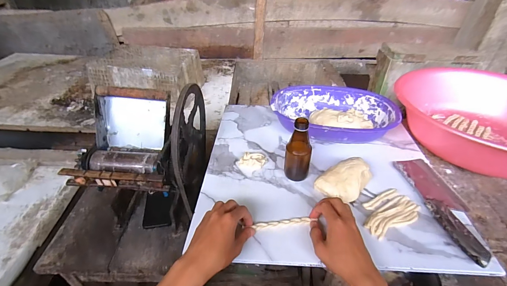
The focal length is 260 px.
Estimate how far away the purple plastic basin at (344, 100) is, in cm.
68.7
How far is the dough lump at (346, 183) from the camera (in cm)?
52.8
